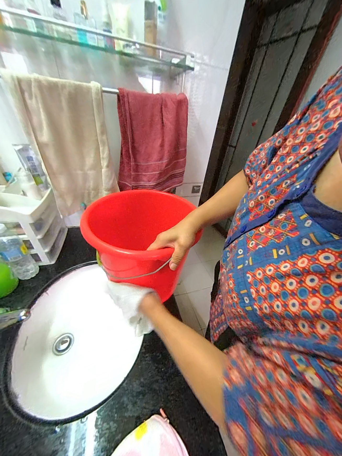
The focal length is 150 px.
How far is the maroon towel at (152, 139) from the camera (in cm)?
58.4
